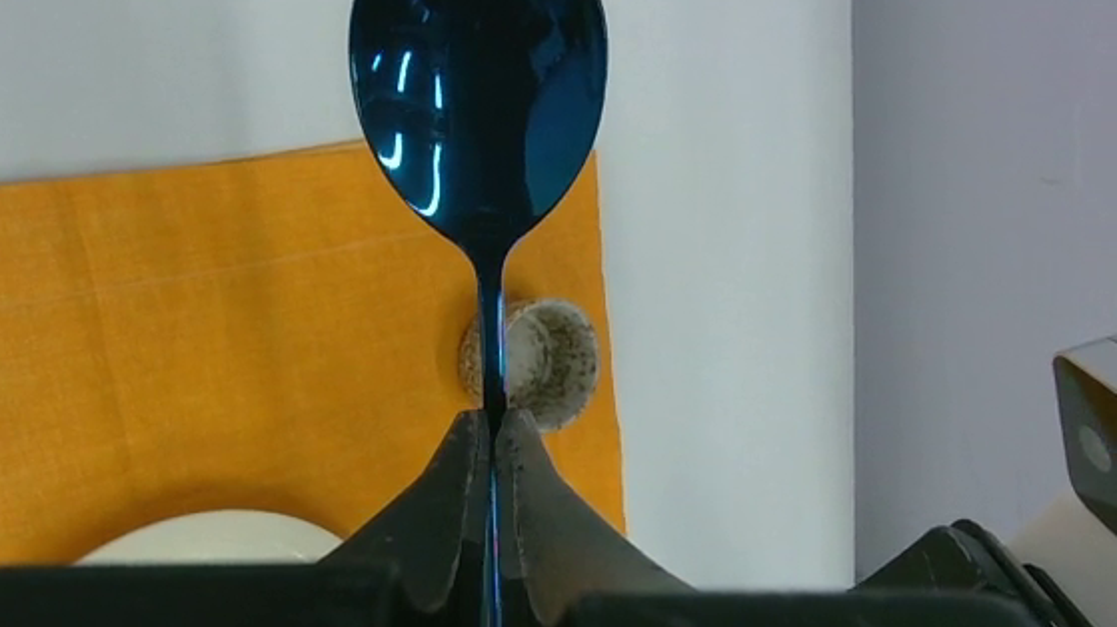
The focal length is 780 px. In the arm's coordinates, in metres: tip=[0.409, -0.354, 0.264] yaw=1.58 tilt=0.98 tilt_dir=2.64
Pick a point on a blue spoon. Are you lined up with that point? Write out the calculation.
Blue spoon: pixel (474, 26)
Where the gripper would land if lowered vertically: (185, 344)
Offset right in the picture ~ -0.013 m (measured parallel to the ground, though from here the point appears right of the landing spot)
Offset up in the picture ~ 0.069 m
Picture right, in the arm's axes = (cos(yaw), sin(yaw)) = (cos(1.58), sin(1.58)) = (-0.009, 1.000)
Picture up, in the arm's axes = (-sin(yaw), cos(yaw)) = (-1.000, -0.009)
Move = offset right * picture right + offset up * picture up = -0.013 * (-0.009, 1.000) + 0.069 * (-1.000, -0.009) = (-0.069, -0.014) m
Target = tip + move = (0.409, -0.354) + (-0.069, -0.014) = (0.340, -0.368) m
Distance to move = sqrt((-0.069)**2 + (-0.014)**2) = 0.070 m
Lined up (within 0.02 m)? 0.070 >= 0.02, so no
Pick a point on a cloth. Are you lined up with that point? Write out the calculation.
Cloth: pixel (98, 356)
Where the gripper would land if lowered vertically: (185, 344)
Offset right in the picture ~ -0.035 m
Offset up in the picture ~ -0.003 m
Picture right, in the arm's axes = (cos(yaw), sin(yaw)) = (cos(1.58), sin(1.58)) = (-0.009, 1.000)
Picture up, in the arm's axes = (-sin(yaw), cos(yaw)) = (-1.000, -0.009)
Move = offset right * picture right + offset up * picture up = -0.035 * (-0.009, 1.000) + (-0.003) * (-1.000, -0.009) = (0.003, -0.035) m
Target = tip + move = (0.409, -0.354) + (0.003, -0.035) = (0.412, -0.389) m
Distance to move = sqrt(0.003**2 + (-0.035)**2) = 0.035 m
Lined up (within 0.02 m)? 0.035 >= 0.02, so no
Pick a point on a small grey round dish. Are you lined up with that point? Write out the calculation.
Small grey round dish: pixel (550, 336)
Where the gripper would land if lowered vertically: (185, 344)
Offset right in the picture ~ 0.200 m
Offset up in the picture ~ -0.005 m
Picture right, in the arm's axes = (cos(yaw), sin(yaw)) = (cos(1.58), sin(1.58)) = (-0.009, 1.000)
Picture up, in the arm's axes = (-sin(yaw), cos(yaw)) = (-1.000, -0.009)
Move = offset right * picture right + offset up * picture up = 0.200 * (-0.009, 1.000) + (-0.005) * (-1.000, -0.009) = (0.003, 0.200) m
Target = tip + move = (0.409, -0.354) + (0.003, 0.200) = (0.412, -0.154) m
Distance to move = sqrt(0.003**2 + 0.200**2) = 0.200 m
Lined up (within 0.02 m)? 0.200 >= 0.02, so no
